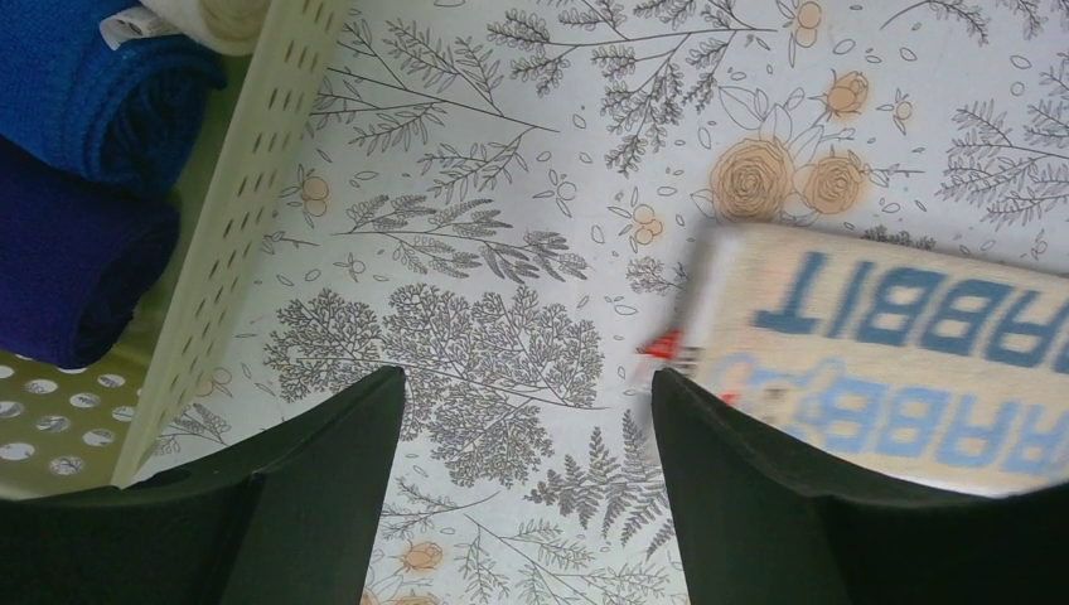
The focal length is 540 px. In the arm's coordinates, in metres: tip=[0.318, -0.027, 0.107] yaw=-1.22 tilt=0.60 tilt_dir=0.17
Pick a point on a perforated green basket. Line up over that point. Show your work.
Perforated green basket: at (83, 419)
Spot straight below the gripper: (504, 287)
Offset right in the image ≈ -0.156 m
Offset up in the image ≈ -0.033 m
Image right, in the arm's axes = (cos(yaw), sin(yaw)) = (cos(-1.22), sin(-1.22)) = (0.344, -0.939)
Image up, in the arm's axes = (-sin(yaw), cos(yaw)) = (0.939, 0.344)
Move = offset right × image right + offset up × image up = -0.156 × (0.344, -0.939) + (-0.033) × (0.939, 0.344) = (-0.085, 0.135) m
New position = tip + move = (0.318, -0.027) + (-0.085, 0.135) = (0.233, 0.108) m
Distance to move = √((-0.085)² + 0.135²) = 0.160 m
Lined up before the move (within 0.02 m)? 0.160 ≥ 0.02, so no
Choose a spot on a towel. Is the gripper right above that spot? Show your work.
Towel: at (87, 238)
Spot straight below the gripper: (504, 287)
Offset right in the image ≈ -0.137 m
Offset up in the image ≈ 0.033 m
Image right, in the arm's axes = (cos(yaw), sin(yaw)) = (cos(-1.22), sin(-1.22)) = (0.344, -0.939)
Image up, in the arm's axes = (-sin(yaw), cos(yaw)) = (0.939, 0.344)
Move = offset right × image right + offset up × image up = -0.137 × (0.344, -0.939) + 0.033 × (0.939, 0.344) = (-0.016, 0.140) m
New position = tip + move = (0.318, -0.027) + (-0.016, 0.140) = (0.302, 0.113) m
Distance to move = √((-0.016)² + 0.140²) = 0.141 m
Lined up (within 0.02 m)? 0.141 ≥ 0.02, so no
